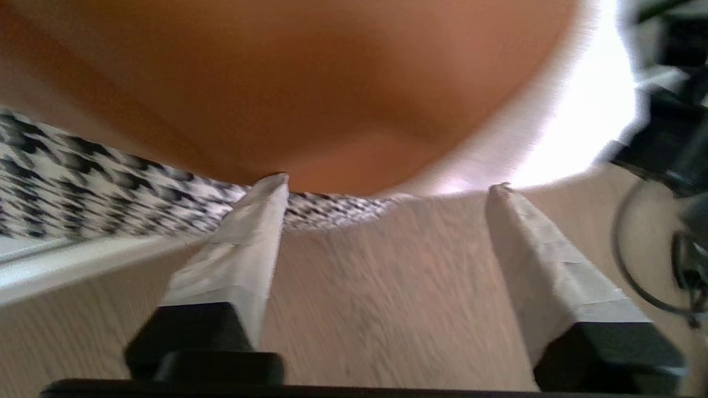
distance camera to pixel column 34, row 267 (cm): 23
depth at pixel column 5, row 242 (cm): 23
distance from pixel column 124, row 245 to pixel column 6, row 236 (cm): 6
pixel column 78, row 346 depth value (cm): 29
pixel column 117, row 365 depth (from camera) (cm): 30
